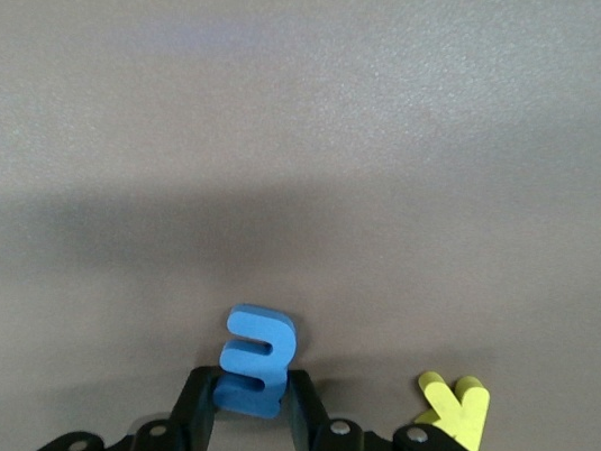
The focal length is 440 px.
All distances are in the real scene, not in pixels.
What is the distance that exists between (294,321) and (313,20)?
0.099 metres

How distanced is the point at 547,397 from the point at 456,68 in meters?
0.119

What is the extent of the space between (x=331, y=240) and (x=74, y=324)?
9.7 centimetres

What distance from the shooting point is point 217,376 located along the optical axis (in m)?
0.153

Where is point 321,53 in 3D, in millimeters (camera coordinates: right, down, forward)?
(7, -54, 138)

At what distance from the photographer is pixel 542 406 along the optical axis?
0.157 meters

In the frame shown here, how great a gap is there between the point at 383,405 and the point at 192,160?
0.110m

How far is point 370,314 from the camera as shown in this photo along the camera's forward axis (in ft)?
0.497

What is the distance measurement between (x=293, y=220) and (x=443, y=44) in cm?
7.3

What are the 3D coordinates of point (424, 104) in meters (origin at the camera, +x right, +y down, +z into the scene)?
(0.039, -0.038, 0.141)

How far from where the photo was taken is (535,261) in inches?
5.85

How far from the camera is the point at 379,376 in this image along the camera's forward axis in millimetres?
155

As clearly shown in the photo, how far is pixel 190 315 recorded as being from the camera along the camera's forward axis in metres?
0.152

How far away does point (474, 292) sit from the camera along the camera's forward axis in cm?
15.0

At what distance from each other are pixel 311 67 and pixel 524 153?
0.074m

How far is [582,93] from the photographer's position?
0.140 meters

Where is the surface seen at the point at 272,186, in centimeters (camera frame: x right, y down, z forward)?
(-0.9, -1.3, 14.5)

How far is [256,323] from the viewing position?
0.472ft
